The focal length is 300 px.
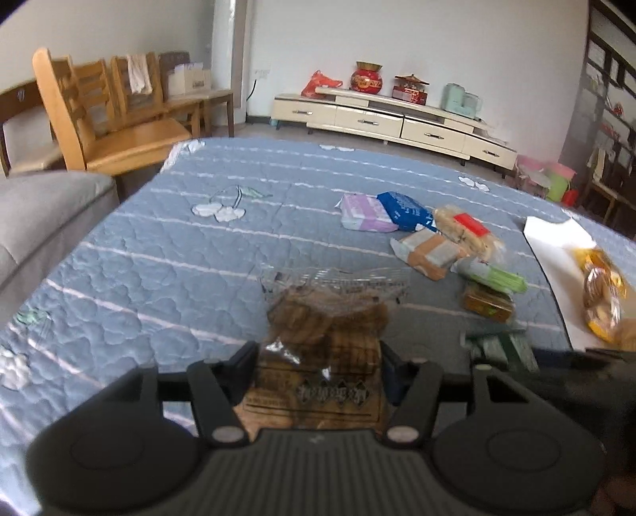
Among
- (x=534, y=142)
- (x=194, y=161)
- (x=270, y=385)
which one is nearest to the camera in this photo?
(x=270, y=385)

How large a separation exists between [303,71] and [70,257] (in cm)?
259.1

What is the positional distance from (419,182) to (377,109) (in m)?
2.08

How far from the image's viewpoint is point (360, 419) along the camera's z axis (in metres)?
0.11

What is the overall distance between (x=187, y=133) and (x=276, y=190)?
0.62 metres

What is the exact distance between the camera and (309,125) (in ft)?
7.30

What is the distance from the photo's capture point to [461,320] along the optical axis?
0.22 m

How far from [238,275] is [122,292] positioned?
3.95 inches

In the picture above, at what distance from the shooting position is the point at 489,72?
5.806 feet

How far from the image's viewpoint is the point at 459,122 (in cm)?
201.1

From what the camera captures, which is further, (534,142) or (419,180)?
(534,142)

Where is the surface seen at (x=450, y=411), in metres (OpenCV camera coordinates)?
(0.079, 0.079, 0.157)

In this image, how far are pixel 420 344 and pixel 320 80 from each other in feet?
8.40

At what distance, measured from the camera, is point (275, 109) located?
2194 mm

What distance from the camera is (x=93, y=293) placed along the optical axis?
0.649 feet

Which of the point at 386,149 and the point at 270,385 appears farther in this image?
the point at 386,149

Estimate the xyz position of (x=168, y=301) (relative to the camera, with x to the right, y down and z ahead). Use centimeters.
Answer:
(-11.3, 1.6, 20.3)

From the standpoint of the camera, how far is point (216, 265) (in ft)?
0.78

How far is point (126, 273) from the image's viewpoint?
22.0 centimetres

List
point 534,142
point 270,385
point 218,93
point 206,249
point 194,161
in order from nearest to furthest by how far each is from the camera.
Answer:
point 270,385, point 206,249, point 194,161, point 218,93, point 534,142

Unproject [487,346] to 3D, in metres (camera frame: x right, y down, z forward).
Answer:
(0.126, 0.049, 0.196)

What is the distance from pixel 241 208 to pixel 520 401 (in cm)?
30.4

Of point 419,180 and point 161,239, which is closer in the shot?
point 161,239
